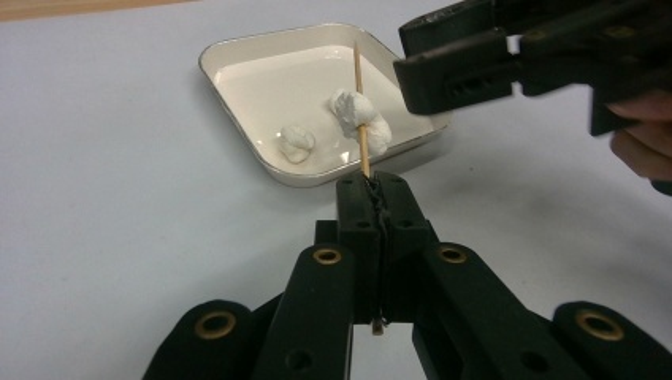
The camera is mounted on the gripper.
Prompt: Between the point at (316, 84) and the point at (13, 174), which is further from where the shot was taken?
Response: The point at (316, 84)

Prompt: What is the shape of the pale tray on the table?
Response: The tray is roughly rectangular with rounded corners.

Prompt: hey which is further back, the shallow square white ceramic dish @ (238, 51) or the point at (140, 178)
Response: The shallow square white ceramic dish @ (238, 51)

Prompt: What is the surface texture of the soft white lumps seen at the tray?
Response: The white lumps have a crumpled, uneven texture.

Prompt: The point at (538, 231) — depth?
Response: 21.7 centimetres

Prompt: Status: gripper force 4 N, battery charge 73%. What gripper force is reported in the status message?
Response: 4 N

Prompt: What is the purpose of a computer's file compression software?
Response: It reduces the amount of storage space that files occupy.

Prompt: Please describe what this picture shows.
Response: A black gripper holds a thin wooden stick bearing a white lump near a pale tray that contains another white lump, while a second black gripper and part of a hand appear at the right.

